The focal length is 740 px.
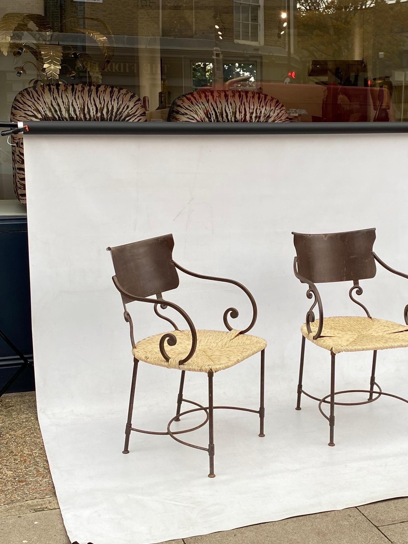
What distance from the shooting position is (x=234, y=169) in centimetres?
440

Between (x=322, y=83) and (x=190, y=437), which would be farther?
(x=322, y=83)

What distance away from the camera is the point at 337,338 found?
3.77 metres

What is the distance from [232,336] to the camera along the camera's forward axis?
377 centimetres

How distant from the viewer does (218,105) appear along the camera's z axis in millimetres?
4829

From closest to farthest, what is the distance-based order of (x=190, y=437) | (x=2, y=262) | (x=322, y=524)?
(x=322, y=524)
(x=190, y=437)
(x=2, y=262)

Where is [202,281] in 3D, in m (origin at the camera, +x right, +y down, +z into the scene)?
(-0.01, 0.05, 4.35)

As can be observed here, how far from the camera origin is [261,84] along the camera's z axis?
198 inches

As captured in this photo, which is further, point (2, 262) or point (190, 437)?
point (2, 262)

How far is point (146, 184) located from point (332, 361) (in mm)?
1491

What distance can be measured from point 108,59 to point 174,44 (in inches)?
17.9

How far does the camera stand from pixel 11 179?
4.73 m

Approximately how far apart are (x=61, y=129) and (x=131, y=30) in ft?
3.79

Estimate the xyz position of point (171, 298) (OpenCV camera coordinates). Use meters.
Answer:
(-0.18, 0.15, 4.33)

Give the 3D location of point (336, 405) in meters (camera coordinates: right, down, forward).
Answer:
(0.75, 0.75, 4.18)

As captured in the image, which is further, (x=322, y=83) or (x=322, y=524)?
(x=322, y=83)

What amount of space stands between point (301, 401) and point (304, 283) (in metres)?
0.69

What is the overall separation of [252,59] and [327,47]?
0.60 m

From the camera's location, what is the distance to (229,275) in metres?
4.39

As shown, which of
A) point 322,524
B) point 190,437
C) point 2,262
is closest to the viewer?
point 322,524

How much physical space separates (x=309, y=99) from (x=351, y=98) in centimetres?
35

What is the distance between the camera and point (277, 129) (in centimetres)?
443

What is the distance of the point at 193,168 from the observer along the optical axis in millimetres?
4353
